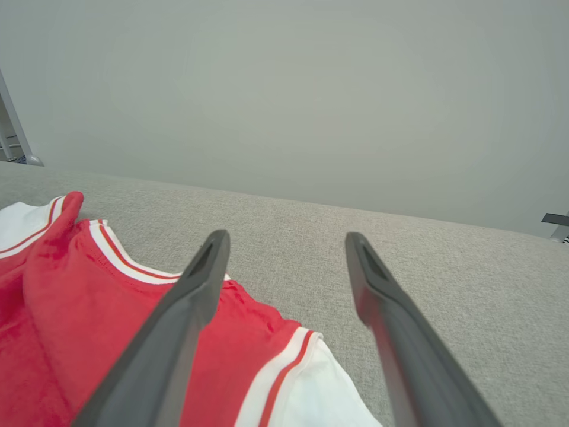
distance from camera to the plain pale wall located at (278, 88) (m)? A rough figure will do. 0.51 m
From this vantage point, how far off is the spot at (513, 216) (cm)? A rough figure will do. 56 cm
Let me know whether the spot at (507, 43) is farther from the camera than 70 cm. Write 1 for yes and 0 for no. 0
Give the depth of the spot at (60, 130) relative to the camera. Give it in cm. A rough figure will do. 64 cm
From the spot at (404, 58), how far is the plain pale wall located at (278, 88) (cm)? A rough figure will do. 21 cm
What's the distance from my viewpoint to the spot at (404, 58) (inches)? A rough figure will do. 18 in
